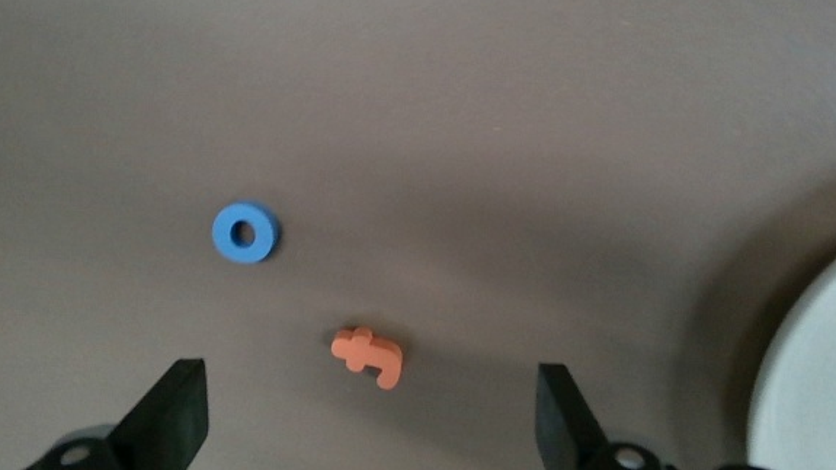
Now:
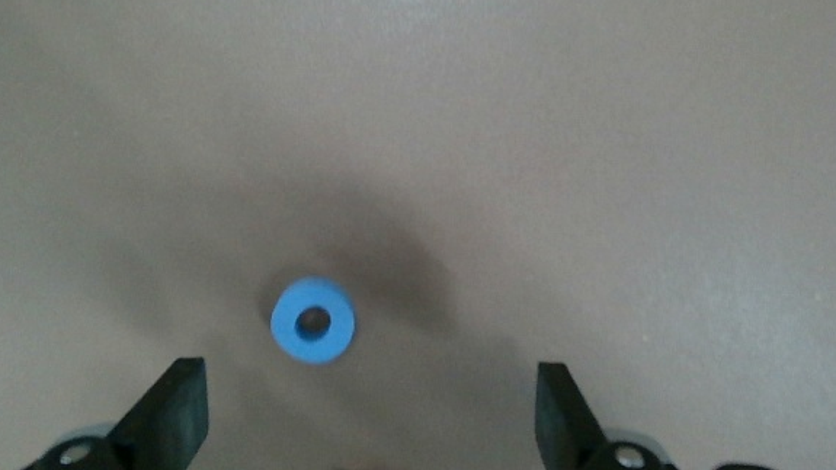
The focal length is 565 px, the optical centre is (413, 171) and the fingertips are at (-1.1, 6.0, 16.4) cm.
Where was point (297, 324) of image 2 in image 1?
[232, 235]
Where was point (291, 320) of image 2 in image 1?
[225, 238]
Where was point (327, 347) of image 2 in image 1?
[259, 248]
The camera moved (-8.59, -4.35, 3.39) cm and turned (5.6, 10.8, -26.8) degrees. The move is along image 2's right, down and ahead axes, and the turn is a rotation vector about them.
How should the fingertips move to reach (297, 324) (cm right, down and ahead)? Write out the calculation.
Same point in image 1: (232, 235)
Lens distortion: small
Without the rotation = (232, 235) rotated by (-5.6, -10.8, 26.8) degrees = (83, 174)
Disparity in x = 83 - 297 = -214 px
Pixels from centre = 83 - 413 = -330 px
Depth = (focal length · move right - pixels from centre · move ahead) / disparity = (565 · (-8.59) - (-330) · 3.39) / (-214) = (-4853.35 - (-1118.7)) / (-214) = -3734.65 / (-214) = 17.5 cm
Right of the camera = (x - centre x) · depth / focal length = (297 - 413) · 17.5 / 565 = -3.6 cm
Down from the camera = (y - centre y) · depth / focal length = (324 - 171) · 17.5 / 565 = 4.7 cm
Offset = (right, down, depth) - fingertips = (-3.6, 4.7, 17.5) - (-1.1, 6.0, 16.4) = (-2.5, -1.3, 1.1) cm
Would the fingertips close on that exact spot? maybe
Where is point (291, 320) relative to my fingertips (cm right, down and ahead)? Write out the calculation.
Same point in image 1: (225, 238)
Lens distortion: small
Without the rotation = (225, 238) rotated by (-5.6, -10.8, 26.8) degrees = (74, 173)
Disparity in x = 74 - 291 = -217 px
Pixels from centre = 74 - 413 = -339 px
Depth = (focal length · move right - pixels from centre · move ahead) / disparity = (565 · (-8.59) - (-339) · 3.39) / (-217) = (-4853.35 - (-1149.21)) / (-217) = -3704.14 / (-217) = 17.1 cm
Right of the camera = (x - centre x) · depth / focal length = (291 - 413) · 17.1 / 565 = -3.7 cm
Down from the camera = (y - centre y) · depth / focal length = (320 - 171) · 17.1 / 565 = 4.5 cm
Offset = (right, down, depth) - fingertips = (-3.7, 4.5, 17.1) - (-1.1, 6.0, 16.4) = (-2.6, -1.5, 0.7) cm
Would the fingertips close on that exact spot? maybe
